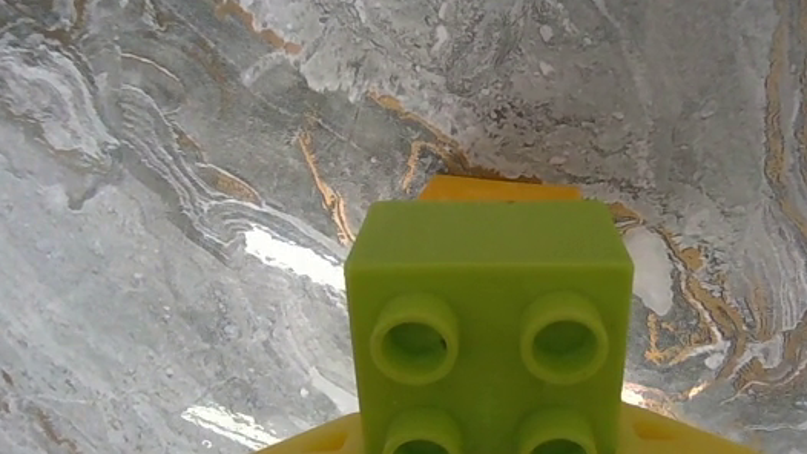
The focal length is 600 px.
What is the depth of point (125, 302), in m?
0.153
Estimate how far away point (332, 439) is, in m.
0.081
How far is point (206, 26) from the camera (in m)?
0.127
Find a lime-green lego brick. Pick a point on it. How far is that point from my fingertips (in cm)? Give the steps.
Where the fingertips would meet: pixel (487, 439), depth ≈ 9.3 cm
Lime-green lego brick: pixel (490, 304), depth ≈ 6.8 cm
Ahead = object depth - fingertip depth = 6.8 - 9.3 = -2.5 cm
Right of the fingertips ≈ 0.0 cm
Down from the fingertips ≈ -2.5 cm
Total distance = √(ahead² + right² + down²) = √((-2.5)² + 0.0² + (-2.5)²) = 3.5 cm
